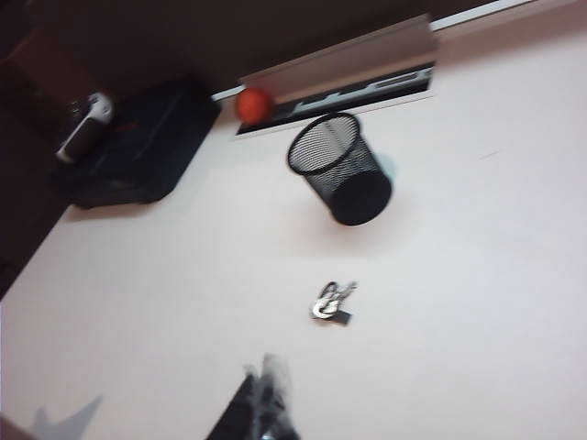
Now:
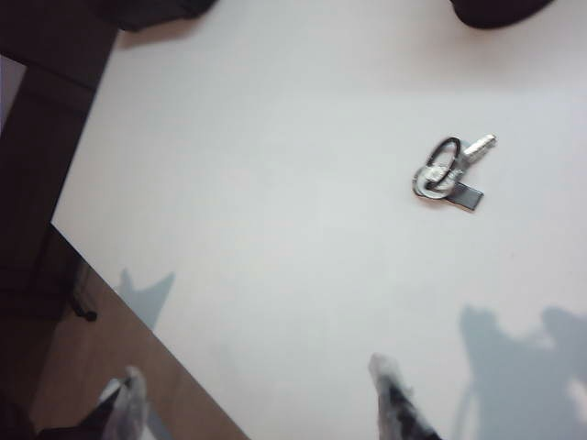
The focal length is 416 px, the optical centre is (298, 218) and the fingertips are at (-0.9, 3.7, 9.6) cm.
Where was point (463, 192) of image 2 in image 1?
[341, 314]
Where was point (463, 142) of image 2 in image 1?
[338, 285]
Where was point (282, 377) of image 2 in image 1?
out of view
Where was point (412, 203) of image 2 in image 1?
[308, 323]
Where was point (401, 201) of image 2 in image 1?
[302, 322]
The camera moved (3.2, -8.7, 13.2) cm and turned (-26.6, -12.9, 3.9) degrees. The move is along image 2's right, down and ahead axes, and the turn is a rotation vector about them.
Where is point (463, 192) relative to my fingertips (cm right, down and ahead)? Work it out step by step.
Same point in image 1: (341, 314)
Lens distortion: small
Corrected for the turn = (341, 314) rotated by (26.6, 12.9, -3.9) degrees = (442, 110)
Disparity in y = 110 − 192 = -82 px
Pixels from centre = 110 − 218 = -108 px
Depth = (focal length × move down − pixels from centre × move ahead) / disparity = (416 × (-8.7) − (-108) × 13.2) / (-82) = (-3619.2 − (-1425.6)) / (-82) = -2193.6 / (-82) = 26.8 cm
Right of the camera = (x − centre x) × depth / focal length = (463 − 298) × 26.8 / 416 = 10.6 cm
Down from the camera = (y − centre y) × depth / focal length = (192 − 218) × 26.8 / 416 = -1.7 cm
Offset = (right, down, depth) − fingertips = (10.6, -1.7, 26.8) − (-0.9, 3.7, 9.6) = (11.5, -5.4, 17.2) cm
Between the fingers? no
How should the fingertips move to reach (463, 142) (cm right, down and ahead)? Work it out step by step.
Same point in image 1: (338, 285)
Lens distortion: small
Corrected for the turn = (338, 285) rotated by (26.6, 12.9, -3.9) degrees = (439, 78)
Disparity in y = 78 − 142 = -64 px
Pixels from centre = 78 − 218 = -140 px
Depth = (focal length × move down − pixels from centre × move ahead) / disparity = (416 × (-8.7) − (-140) × 13.2) / (-64) = (-3619.2 − (-1848)) / (-64) = -1771.2 / (-64) = 27.7 cm
Right of the camera = (x − centre x) × depth / focal length = (463 − 298) × 27.7 / 416 = 11.0 cm
Down from the camera = (y − centre y) × depth / focal length = (142 − 218) × 27.7 / 416 = -5.1 cm
Offset = (right, down, depth) − fingertips = (11.0, -5.1, 27.7) − (-0.9, 3.7, 9.6) = (11.9, -8.8, 18.1) cm
Between the fingers? no
